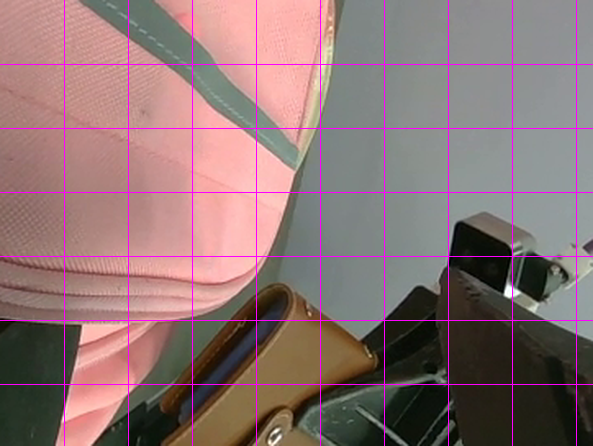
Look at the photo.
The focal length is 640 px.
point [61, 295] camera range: 122 mm
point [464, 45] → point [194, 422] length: 639 mm
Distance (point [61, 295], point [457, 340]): 80 mm
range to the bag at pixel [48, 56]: 117 mm
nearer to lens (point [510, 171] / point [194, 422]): point [194, 422]
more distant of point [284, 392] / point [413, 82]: point [413, 82]
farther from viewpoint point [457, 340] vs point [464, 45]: point [464, 45]
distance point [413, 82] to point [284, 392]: 582 mm
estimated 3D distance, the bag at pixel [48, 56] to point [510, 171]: 721 mm
